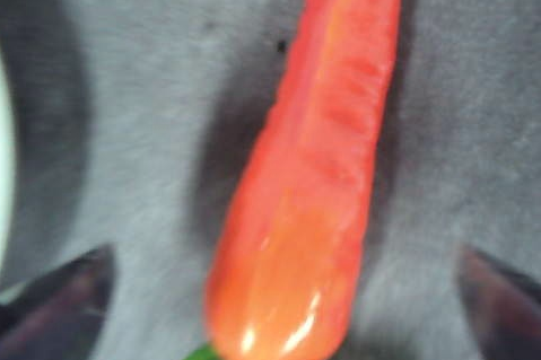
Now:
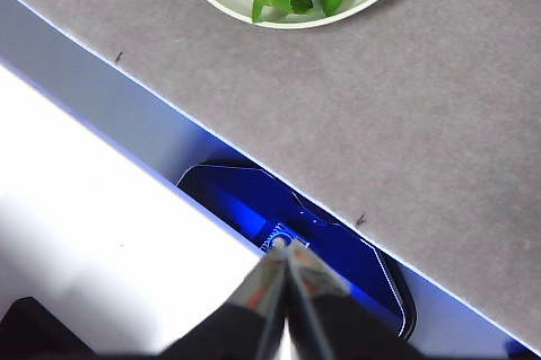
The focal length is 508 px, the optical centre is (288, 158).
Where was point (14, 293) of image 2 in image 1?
out of view
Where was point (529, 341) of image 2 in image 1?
out of view
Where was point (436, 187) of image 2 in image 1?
out of view
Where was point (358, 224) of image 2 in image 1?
out of view
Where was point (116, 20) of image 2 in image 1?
out of view
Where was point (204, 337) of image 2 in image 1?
on the gripper
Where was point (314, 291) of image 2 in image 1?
on the gripper
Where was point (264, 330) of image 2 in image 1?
on the gripper
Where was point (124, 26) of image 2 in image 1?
out of view
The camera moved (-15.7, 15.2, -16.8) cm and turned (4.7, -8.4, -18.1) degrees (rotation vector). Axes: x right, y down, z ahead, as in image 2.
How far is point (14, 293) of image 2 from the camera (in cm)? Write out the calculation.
In image 1: out of view, so can't triangulate
Depth by eye ~ 39.2 cm
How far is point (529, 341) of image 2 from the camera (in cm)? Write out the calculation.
In image 1: out of view, so can't triangulate
Depth by eye ~ 31.5 cm
